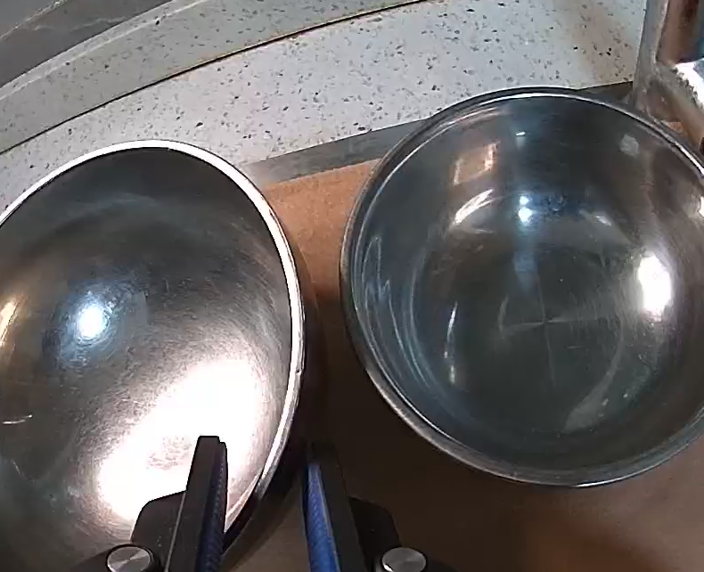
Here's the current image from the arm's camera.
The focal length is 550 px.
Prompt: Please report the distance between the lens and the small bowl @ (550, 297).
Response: 16.5 centimetres

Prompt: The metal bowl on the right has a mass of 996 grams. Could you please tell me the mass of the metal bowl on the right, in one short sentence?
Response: The metal bowl on the right has a mass of 996 grams.

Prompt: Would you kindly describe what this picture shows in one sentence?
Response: Two shiny metal bowls sit side by side on a brown surface near a speckled pale surface, with a gripper's open jaws at the bottom of the view.

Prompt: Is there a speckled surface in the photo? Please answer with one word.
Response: Yes

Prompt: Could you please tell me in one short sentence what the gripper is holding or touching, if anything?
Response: The gripper does not appear to be gripping anything, though its open jaws are by the rim of the left-hand item.

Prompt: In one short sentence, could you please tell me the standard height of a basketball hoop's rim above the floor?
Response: A standard basketball rim is 10 feet, or about 3.05 metres, above the floor.

